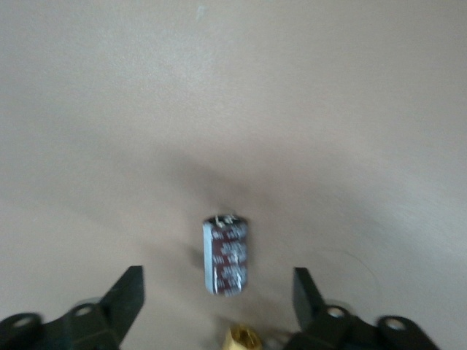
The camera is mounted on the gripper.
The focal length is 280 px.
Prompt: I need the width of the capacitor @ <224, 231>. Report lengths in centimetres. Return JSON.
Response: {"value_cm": 2.7}

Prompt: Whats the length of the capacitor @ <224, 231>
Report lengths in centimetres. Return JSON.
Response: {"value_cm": 5.2}

